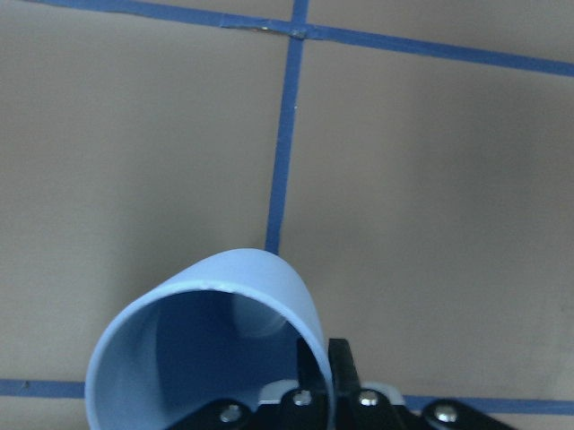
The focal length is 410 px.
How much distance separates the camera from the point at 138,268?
24.5 centimetres

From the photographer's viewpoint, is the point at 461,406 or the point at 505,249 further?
the point at 505,249

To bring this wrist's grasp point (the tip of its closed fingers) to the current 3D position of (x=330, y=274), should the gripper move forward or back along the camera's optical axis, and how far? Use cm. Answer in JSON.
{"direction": "forward", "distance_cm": 9.6}

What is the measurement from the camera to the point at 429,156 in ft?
0.873

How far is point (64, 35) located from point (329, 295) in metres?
0.222

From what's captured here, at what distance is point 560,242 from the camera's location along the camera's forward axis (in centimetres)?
27.5

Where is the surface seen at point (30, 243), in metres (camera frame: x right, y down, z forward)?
(-0.152, 0.017, 0.240)

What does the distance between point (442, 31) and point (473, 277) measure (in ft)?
0.527

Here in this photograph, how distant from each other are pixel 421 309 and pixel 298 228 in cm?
9.4

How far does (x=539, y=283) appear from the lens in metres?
0.273

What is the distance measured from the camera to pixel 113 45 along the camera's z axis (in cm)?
24.7

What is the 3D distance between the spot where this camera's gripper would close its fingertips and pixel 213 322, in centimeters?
8.7

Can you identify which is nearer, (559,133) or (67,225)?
(67,225)

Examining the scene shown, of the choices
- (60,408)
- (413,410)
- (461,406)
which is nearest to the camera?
(461,406)

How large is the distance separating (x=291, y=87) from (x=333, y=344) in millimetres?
166

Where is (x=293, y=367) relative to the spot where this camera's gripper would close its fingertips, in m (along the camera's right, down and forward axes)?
(-0.010, 0.019, 0.048)

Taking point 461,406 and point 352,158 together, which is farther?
point 352,158

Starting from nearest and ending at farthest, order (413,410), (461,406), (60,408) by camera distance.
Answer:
(461,406) < (60,408) < (413,410)

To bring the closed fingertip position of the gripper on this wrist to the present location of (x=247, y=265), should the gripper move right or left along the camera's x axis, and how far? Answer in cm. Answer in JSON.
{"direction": "left", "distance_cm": 3.0}

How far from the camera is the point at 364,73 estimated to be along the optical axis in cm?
26.3

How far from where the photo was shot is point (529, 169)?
0.897ft

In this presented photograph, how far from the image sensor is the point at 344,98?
0.261m

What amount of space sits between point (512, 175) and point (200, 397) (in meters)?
0.232

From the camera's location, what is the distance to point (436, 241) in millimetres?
265

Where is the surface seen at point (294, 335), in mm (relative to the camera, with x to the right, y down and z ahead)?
(2, 68, 233)

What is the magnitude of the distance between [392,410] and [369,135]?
0.185 metres

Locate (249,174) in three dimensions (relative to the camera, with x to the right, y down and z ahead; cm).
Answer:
(-2.5, -2.4, 25.3)
